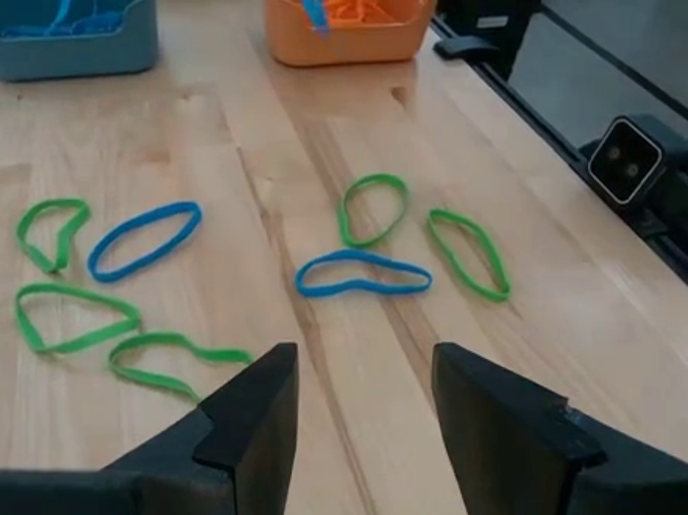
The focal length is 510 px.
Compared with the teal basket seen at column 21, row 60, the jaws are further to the right in the image.
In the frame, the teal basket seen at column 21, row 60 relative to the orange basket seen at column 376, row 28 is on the left.
